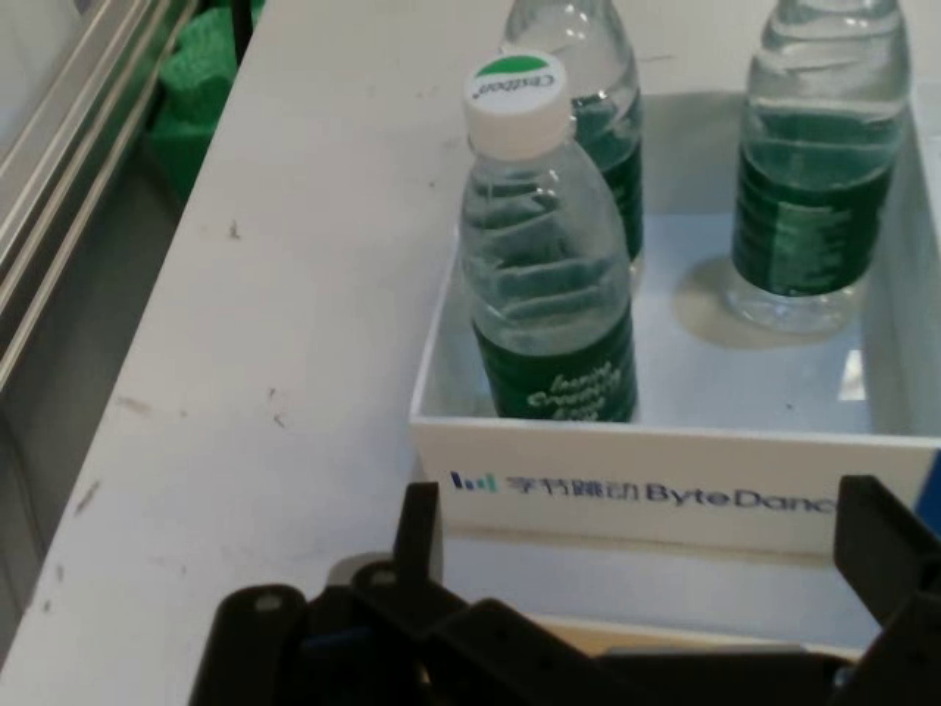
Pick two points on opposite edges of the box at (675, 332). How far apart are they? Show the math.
True size ≈ 20.8 cm
Opposite edges: (675, 94), (675, 542)
Size in the image = 542 - 94 = 448 px
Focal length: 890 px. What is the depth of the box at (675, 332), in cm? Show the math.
Distance from the camera = focal length · true size / size in the image = 890 · 20.8 / 448 = 41.3 cm
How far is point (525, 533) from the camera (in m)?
0.378
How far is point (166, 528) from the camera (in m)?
0.414
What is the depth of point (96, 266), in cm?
81.8
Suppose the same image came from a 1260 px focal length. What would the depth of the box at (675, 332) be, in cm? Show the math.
Distance from the camera = focal length · true size / size in the image = 1260 · 20.8 / 448 = 58.5 cm
